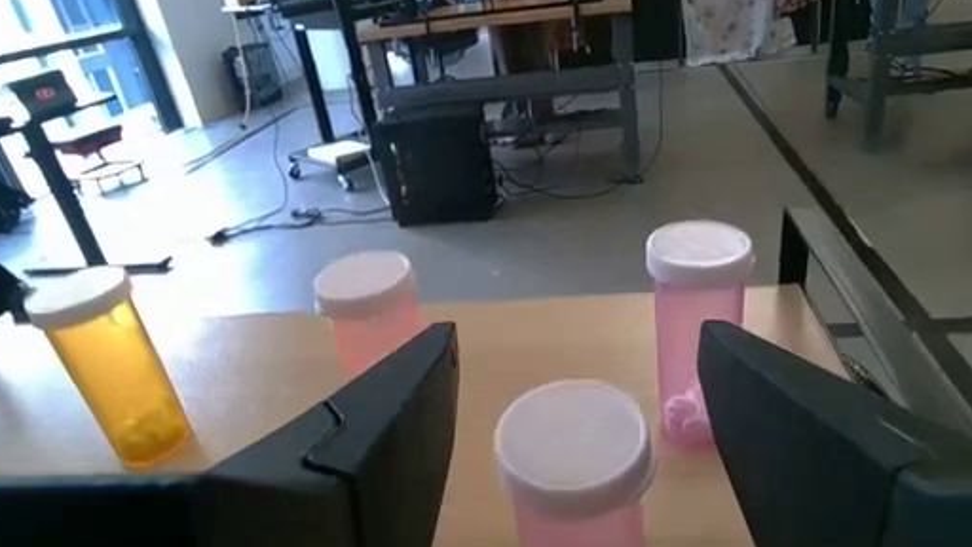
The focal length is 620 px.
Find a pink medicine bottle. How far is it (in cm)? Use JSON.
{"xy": [363, 283], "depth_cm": 16.2}
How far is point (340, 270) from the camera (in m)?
0.172
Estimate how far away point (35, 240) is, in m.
3.125
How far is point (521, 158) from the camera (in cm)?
348.4
